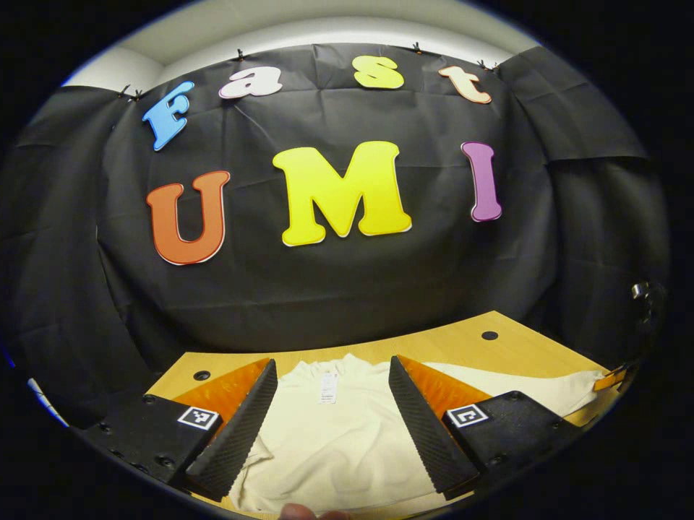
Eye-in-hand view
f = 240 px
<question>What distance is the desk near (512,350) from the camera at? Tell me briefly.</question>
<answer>Approximately 41.9 cm.</answer>
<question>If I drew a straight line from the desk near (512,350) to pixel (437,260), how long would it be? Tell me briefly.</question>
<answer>Close to 35.5 cm.</answer>
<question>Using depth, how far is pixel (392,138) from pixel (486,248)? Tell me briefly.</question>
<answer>That's roughly 47.4 cm.</answer>
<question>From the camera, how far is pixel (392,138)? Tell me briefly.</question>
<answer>Estimated at 57.1 cm.</answer>
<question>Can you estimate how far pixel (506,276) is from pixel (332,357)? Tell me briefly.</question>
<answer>They're about 64.2 cm apart.</answer>
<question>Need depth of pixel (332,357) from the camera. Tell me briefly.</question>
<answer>Looks like 55.5 cm.</answer>
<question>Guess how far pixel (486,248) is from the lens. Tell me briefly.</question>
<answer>I'd say 63.5 cm.</answer>
